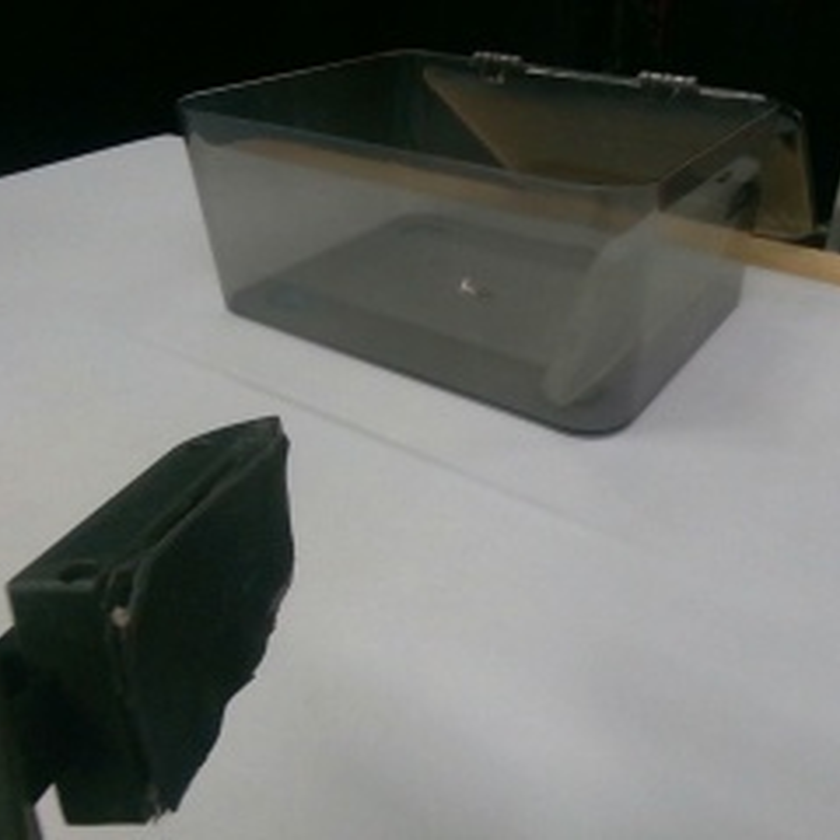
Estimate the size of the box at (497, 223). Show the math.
Actual span ≈ 25.3 cm
Opposite edges: (190, 150), (738, 281)
Span in pixels = √((738 - 190)² + (281 - 150)²) = 563 px
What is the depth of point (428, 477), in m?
0.274
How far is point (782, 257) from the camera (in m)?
0.496
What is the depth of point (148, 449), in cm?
28.7
